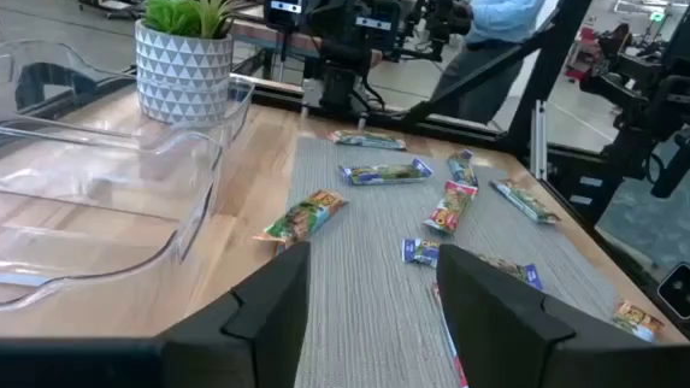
Is the point at (x=172, y=265) nearer the camera than the point at (x=529, y=322), or is it the reverse?
A: the point at (x=529, y=322)
B: the point at (x=172, y=265)
A
What's the distance from my viewpoint to the point at (x=62, y=162)?
A: 428 millimetres
B: 803 millimetres
A
Pick the nearer of the point at (x=643, y=319) and the point at (x=101, y=250).
A: the point at (x=643, y=319)
B: the point at (x=101, y=250)
B
How far apart, point to point, are the point at (x=101, y=250) and the point at (x=172, y=265)?
A: 61 millimetres
B: 31 millimetres
A
